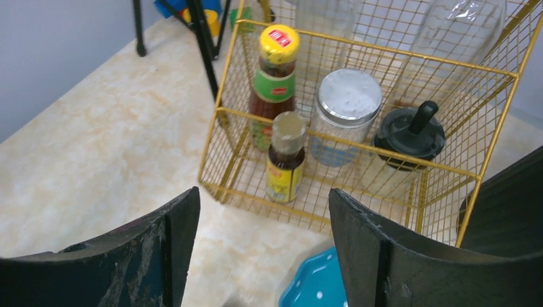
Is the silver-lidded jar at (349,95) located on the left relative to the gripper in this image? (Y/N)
N
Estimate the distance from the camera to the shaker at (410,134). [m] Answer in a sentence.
The camera sees the shaker at (410,134) at a depth of 0.264 m.
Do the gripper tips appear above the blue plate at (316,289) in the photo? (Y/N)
Y.
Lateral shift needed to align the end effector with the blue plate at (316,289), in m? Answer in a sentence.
With respect to the gripper tips, the lateral displacement of the blue plate at (316,289) is 0.059 m to the right.
